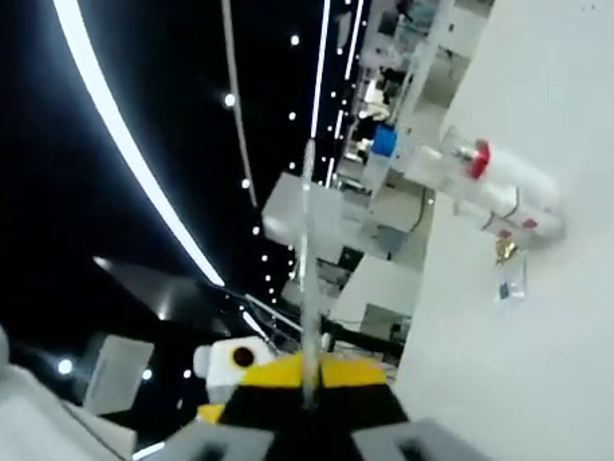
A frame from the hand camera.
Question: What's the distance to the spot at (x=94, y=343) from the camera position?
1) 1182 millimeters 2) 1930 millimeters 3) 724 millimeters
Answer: 2

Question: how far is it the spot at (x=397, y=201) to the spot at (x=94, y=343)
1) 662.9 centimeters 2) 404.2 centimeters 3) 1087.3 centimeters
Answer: 2

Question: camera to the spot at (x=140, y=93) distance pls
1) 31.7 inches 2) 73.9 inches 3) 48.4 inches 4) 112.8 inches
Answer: 2

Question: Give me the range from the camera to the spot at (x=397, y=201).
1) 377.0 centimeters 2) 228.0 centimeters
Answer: 1

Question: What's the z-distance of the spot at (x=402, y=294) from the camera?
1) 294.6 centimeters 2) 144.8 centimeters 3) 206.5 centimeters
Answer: 3

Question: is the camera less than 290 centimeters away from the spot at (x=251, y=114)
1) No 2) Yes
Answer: 1

